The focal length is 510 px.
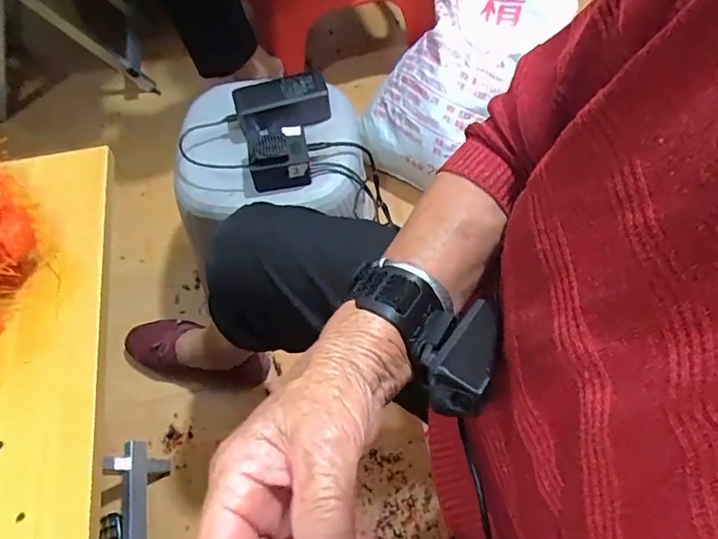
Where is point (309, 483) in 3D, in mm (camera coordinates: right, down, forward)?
(-20, 86, 204)

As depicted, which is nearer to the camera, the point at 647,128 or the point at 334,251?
the point at 647,128

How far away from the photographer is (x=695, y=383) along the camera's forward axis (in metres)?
0.17

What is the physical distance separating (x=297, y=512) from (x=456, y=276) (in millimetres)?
163

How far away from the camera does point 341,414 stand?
0.22 meters

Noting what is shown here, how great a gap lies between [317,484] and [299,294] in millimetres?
261

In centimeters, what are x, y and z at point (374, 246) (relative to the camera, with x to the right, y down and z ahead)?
(1.5, -2.1, 48.5)

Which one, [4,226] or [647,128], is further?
[4,226]

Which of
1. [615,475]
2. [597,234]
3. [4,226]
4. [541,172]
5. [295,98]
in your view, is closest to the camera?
[615,475]

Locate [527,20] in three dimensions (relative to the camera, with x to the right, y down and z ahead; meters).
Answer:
(0.314, -0.463, 0.948)

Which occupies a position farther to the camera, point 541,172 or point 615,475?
point 541,172

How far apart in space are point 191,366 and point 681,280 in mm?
728

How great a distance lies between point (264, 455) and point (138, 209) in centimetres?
82.3

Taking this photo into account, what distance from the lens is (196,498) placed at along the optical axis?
0.75m

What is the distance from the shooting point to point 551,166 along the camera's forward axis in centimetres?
26.0

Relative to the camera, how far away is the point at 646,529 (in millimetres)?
171

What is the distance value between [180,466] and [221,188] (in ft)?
1.40

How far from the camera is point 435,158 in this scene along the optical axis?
90.2cm

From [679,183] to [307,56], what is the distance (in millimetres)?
1072

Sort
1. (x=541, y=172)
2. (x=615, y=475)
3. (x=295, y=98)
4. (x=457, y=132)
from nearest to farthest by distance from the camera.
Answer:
(x=615, y=475), (x=541, y=172), (x=295, y=98), (x=457, y=132)

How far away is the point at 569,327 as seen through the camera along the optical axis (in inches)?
8.96

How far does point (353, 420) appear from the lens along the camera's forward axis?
223 mm
